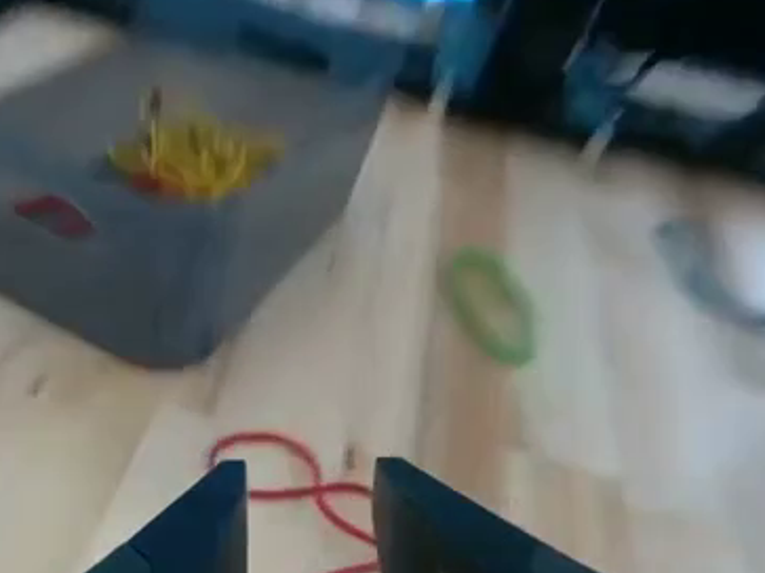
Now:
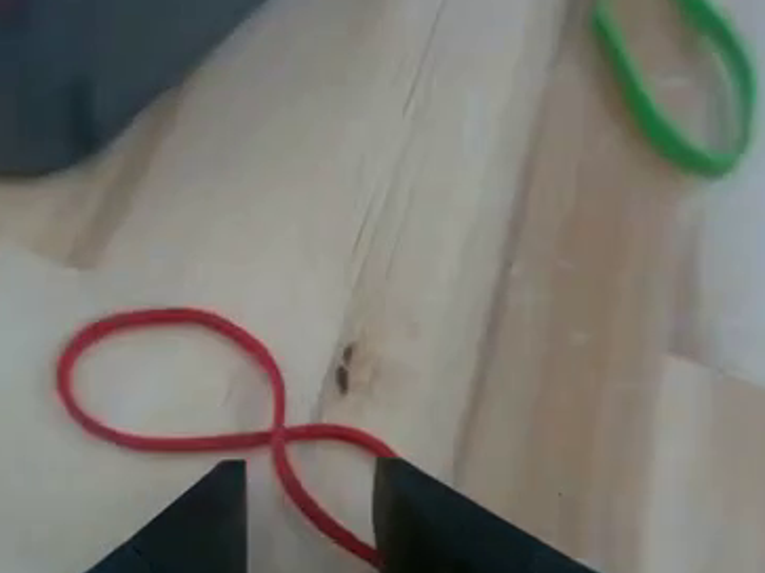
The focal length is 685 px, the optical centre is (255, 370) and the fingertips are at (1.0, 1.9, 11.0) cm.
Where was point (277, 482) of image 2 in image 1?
[319, 517]
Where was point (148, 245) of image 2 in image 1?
[240, 403]
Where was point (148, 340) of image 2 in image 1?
[245, 450]
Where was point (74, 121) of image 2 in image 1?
[202, 331]
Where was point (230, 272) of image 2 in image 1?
[283, 414]
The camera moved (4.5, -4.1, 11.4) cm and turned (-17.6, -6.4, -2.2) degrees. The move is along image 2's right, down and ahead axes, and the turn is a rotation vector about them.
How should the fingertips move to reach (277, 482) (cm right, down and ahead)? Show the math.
Match in image 1: (319, 517)
Lens distortion: small
Without the rotation = (319, 517) rotated by (17.6, 6.4, 2.2) degrees = (394, 308)
Disparity in y = 308 - 482 = -174 px
Pixels from centre = 308 - 370 = -62 px
Depth = (focal length * move down - pixels from centre * move ahead) / disparity = (685 * (-4.1) - (-62) * 11.4) / (-174) = (-2808.5 - (-706.8)) / (-174) = -2101.7 / (-174) = 12.1 cm
Right of the camera = (x - centre x) * depth / focal length = (277 - 255) * 12.1 / 685 = 0.4 cm
Down from the camera = (y - centre y) * depth / focal length = (482 - 370) * 12.1 / 685 = 2.0 cm
Offset = (right, down, depth) - fingertips = (0.4, 2.0, 12.1) - (1.0, 1.9, 11.0) = (-0.6, 0.1, 1.1) cm
If I closed now, would that point be between the fingertips? maybe
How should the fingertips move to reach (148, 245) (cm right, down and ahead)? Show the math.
Match in image 1: (240, 403)
Lens distortion: small
Without the rotation = (240, 403) rotated by (17.6, 6.4, 2.2) degrees = (321, 189)
Disparity in x = 321 - 148 = 173 px
Pixels from centre = 321 - 255 = 66 px
Depth = (focal length * move right - pixels from centre * move ahead) / disparity = (685 * 4.5 - 66 * 11.4) / 173 = (3082.5 - 752.4) / 173 = 2330.1 / 173 = 13.5 cm
Right of the camera = (x - centre x) * depth / focal length = (148 - 255) * 13.5 / 685 = -2.1 cm
Down from the camera = (y - centre y) * depth / focal length = (245 - 370) * 13.5 / 685 = -2.5 cm
Offset = (right, down, depth) - fingertips = (-2.1, -2.5, 13.5) - (1.0, 1.9, 11.0) = (-3.1, -4.4, 2.5) cm
If I closed now, would that point be between the fingertips? no
